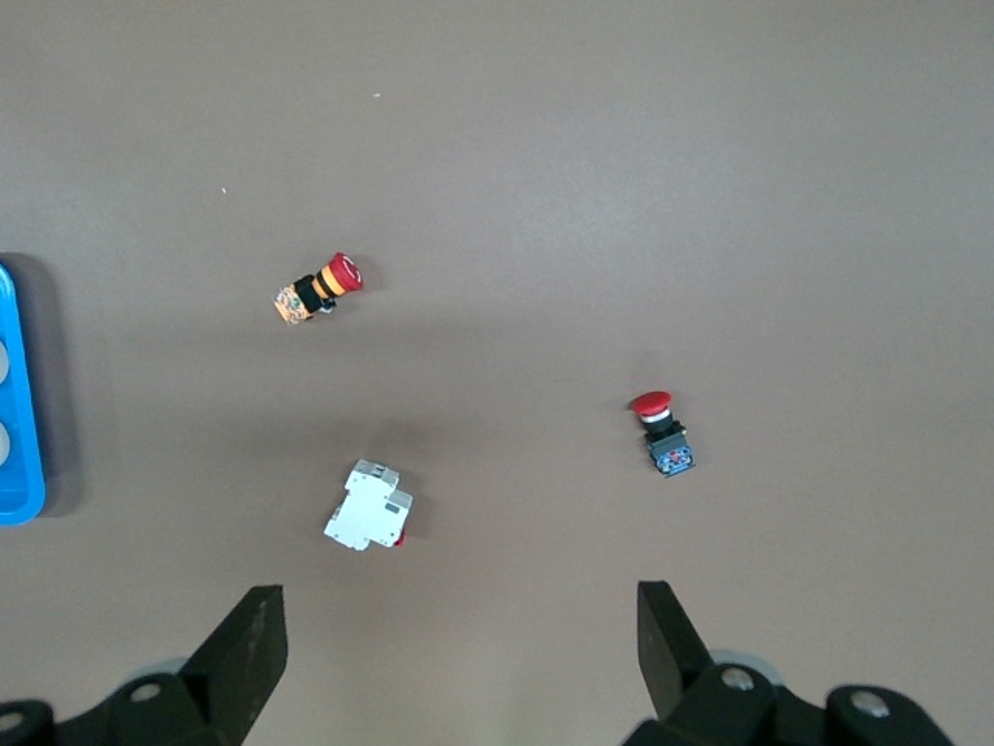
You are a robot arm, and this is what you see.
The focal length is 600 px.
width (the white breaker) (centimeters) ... 6.1
